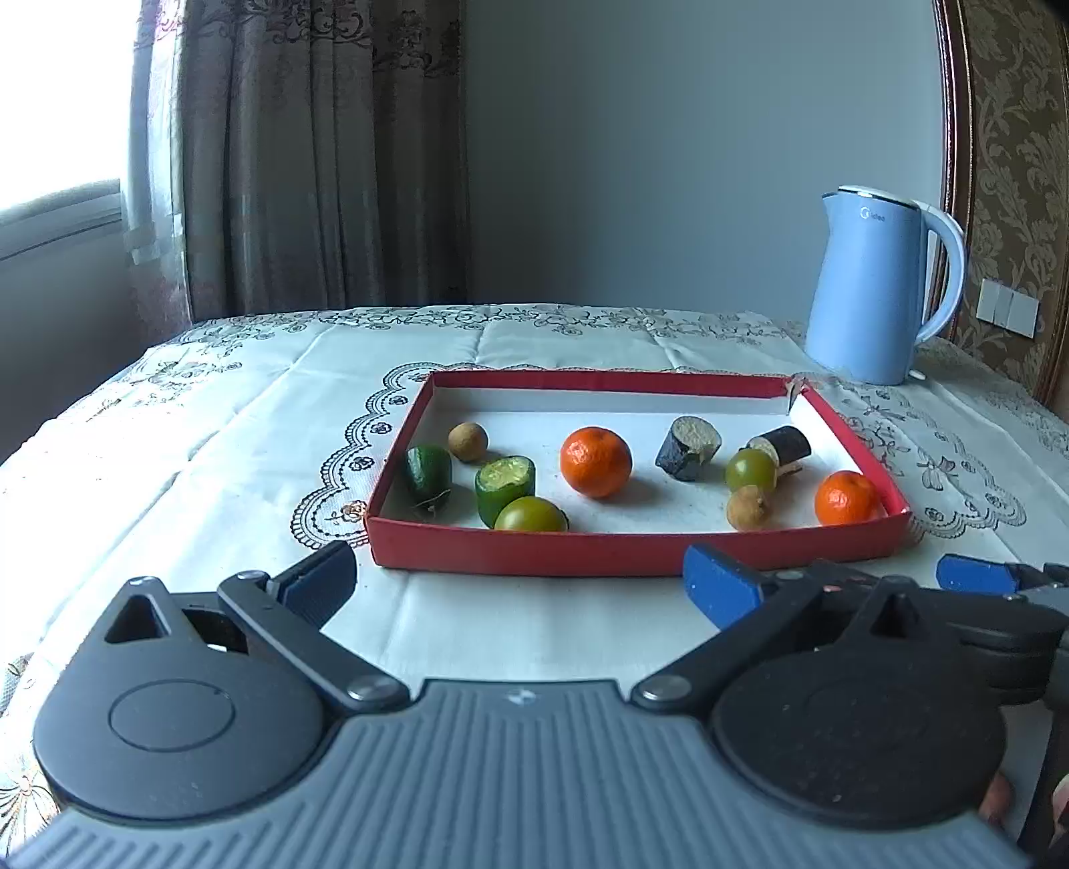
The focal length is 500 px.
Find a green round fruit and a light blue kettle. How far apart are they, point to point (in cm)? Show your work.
Green round fruit: at (532, 515), depth ≈ 24.1 cm
Light blue kettle: at (876, 287), depth ≈ 45.7 cm
Gap across the image ≈ 45.7 cm
Depth gap = 45.7 - 24.1 = 21.6 cm
Total distance = √(gap across the image² + depth gap²) = √(45.7² + 21.6²) = 50.5 cm
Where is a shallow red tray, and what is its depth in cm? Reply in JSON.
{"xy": [629, 551], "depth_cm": 23.0}
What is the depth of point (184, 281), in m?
0.666
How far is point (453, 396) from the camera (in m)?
0.399
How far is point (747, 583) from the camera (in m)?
0.099
